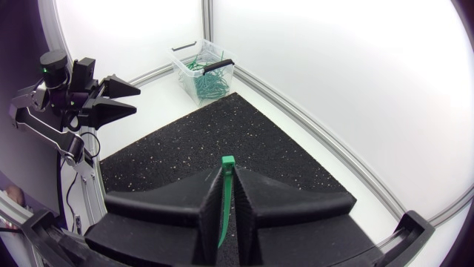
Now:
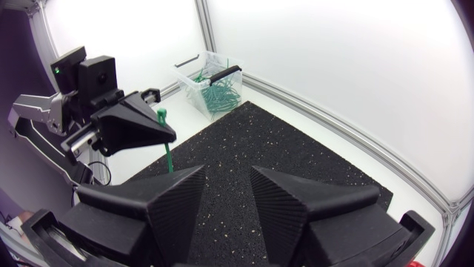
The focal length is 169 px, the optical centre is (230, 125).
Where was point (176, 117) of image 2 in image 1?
[167, 97]
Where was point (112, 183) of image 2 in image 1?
[100, 155]
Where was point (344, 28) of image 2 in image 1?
[336, 43]
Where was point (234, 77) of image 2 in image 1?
[226, 68]
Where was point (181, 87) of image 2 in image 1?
[175, 69]
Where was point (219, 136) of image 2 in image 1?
[205, 121]
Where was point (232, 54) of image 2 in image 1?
[228, 47]
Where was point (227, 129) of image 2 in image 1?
[212, 116]
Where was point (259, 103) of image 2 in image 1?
[245, 96]
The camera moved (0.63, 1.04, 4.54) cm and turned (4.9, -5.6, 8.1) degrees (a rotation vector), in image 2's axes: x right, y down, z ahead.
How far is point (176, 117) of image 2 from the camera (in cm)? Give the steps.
Match in image 1: (167, 97)
Lens distortion: small
Without the rotation = (167, 97) rotated by (-4.9, 5.6, -8.1) degrees = (183, 120)
Shift in x = 183 - 176 = 7 px, too small to triangulate
Estimated depth: about 65.4 cm
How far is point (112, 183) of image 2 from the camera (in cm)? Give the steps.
Match in image 1: (100, 155)
Lens distortion: too large to triangulate
Estimated depth: about 45.2 cm
